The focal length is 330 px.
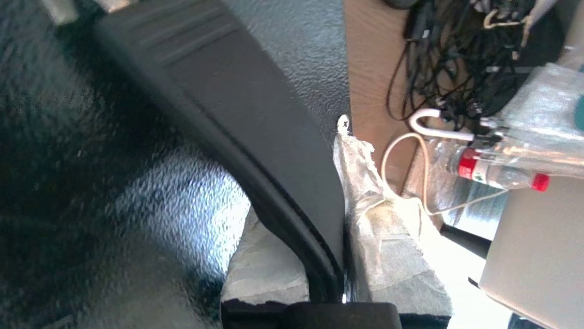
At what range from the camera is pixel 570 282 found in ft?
2.218

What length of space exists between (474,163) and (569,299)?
0.320 m

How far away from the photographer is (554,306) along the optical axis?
68.4cm

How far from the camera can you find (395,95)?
26.76 inches

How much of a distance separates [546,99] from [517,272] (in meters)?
0.389

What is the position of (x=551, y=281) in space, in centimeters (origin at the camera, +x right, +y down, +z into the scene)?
(54.6, 24.6, 69.9)

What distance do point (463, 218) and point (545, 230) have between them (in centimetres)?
25.6

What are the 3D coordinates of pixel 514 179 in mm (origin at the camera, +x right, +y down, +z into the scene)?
(481, 32, 719)

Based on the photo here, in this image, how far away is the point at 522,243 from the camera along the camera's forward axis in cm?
75.8

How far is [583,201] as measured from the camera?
69.6 centimetres

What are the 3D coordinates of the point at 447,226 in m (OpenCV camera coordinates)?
(0.449, 0.180, 0.962)

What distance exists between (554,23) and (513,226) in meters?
0.582

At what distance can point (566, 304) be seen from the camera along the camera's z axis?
0.671 meters

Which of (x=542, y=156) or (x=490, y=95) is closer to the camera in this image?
(x=542, y=156)

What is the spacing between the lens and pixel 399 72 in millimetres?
670

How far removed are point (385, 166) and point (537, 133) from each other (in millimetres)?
275

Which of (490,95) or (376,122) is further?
(490,95)

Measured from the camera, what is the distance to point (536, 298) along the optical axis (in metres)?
0.710

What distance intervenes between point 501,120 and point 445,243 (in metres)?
0.451

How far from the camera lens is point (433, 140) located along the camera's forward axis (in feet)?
2.579
